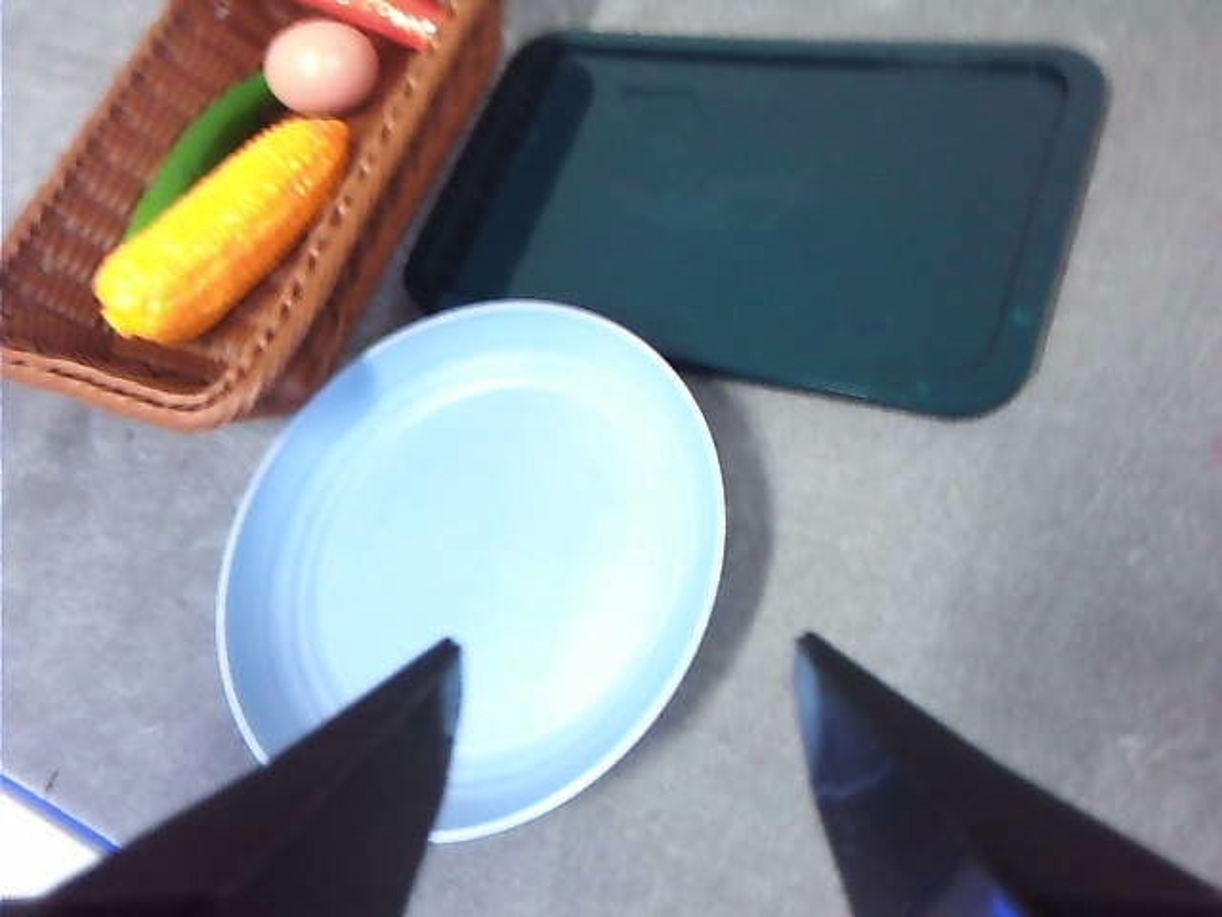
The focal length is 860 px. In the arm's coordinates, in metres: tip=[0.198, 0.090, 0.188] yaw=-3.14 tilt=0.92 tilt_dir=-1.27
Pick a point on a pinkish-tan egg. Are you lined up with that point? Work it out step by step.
Pinkish-tan egg: at (319, 65)
Going straight down, the gripper lands at: (822, 801)
Gap right in the image ≈ -0.199 m
Gap up in the image ≈ 0.334 m
Image right, in the arm's axes = (cos(yaw), sin(yaw)) = (cos(-3.14), sin(-3.14)) = (-1.000, -0.002)
Image up, in the arm's axes = (-sin(yaw), cos(yaw)) = (0.002, -1.000)
Move = gap right × image right + gap up × image up = -0.199 × (-1.000, -0.002) + 0.334 × (0.002, -1.000) = (0.200, -0.334) m
Target = tip + move = (0.198, 0.090) + (0.200, -0.334) = (0.398, -0.244) m
Length of the move = √(0.200² + (-0.334)²) = 0.389 m
Lined up (within 0.02 m)? 0.389 ≥ 0.02, so no
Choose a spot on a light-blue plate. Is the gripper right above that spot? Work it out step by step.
Light-blue plate: at (499, 486)
Going straight down, the gripper lands at: (822, 801)
Gap right in the image ≈ -0.115 m
Gap up in the image ≈ 0.120 m
Image right, in the arm's axes = (cos(yaw), sin(yaw)) = (cos(-3.14), sin(-3.14)) = (-1.000, -0.002)
Image up, in the arm's axes = (-sin(yaw), cos(yaw)) = (0.002, -1.000)
Move = gap right × image right + gap up × image up = -0.115 × (-1.000, -0.002) + 0.120 × (0.002, -1.000) = (0.115, -0.120) m
Target = tip + move = (0.198, 0.090) + (0.115, -0.120) = (0.313, -0.030) m
Length of the move = √(0.115² + (-0.120)²) = 0.166 m
Lined up (within 0.02 m)? 0.166 ≥ 0.02, so no
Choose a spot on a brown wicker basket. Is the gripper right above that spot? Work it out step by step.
Brown wicker basket: at (270, 354)
Going straight down, the gripper lands at: (822, 801)
Gap right in the image ≈ -0.184 m
Gap up in the image ≈ 0.158 m
Image right, in the arm's axes = (cos(yaw), sin(yaw)) = (cos(-3.14), sin(-3.14)) = (-1.000, -0.002)
Image up, in the arm's axes = (-sin(yaw), cos(yaw)) = (0.002, -1.000)
Move = gap right × image right + gap up × image up = -0.184 × (-1.000, -0.002) + 0.158 × (0.002, -1.000) = (0.184, -0.158) m
Target = tip + move = (0.198, 0.090) + (0.184, -0.158) = (0.382, -0.068) m
Length of the move = √(0.184² + (-0.158)²) = 0.243 m
Lined up (within 0.02 m)? 0.243 ≥ 0.02, so no
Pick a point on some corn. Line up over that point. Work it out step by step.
Corn: at (172, 281)
Going straight down, the gripper lands at: (822, 801)
Gap right in the image ≈ -0.245 m
Gap up in the image ≈ 0.207 m
Image right, in the arm's axes = (cos(yaw), sin(yaw)) = (cos(-3.14), sin(-3.14)) = (-1.000, -0.002)
Image up, in the arm's axes = (-sin(yaw), cos(yaw)) = (0.002, -1.000)
Move = gap right × image right + gap up × image up = -0.245 × (-1.000, -0.002) + 0.207 × (0.002, -1.000) = (0.245, -0.207) m
Target = tip + move = (0.198, 0.090) + (0.245, -0.207) = (0.443, -0.117) m
Length of the move = √(0.245² + (-0.207)²) = 0.321 m
Lined up before moving (within 0.02 m)? 0.321 ≥ 0.02, so no
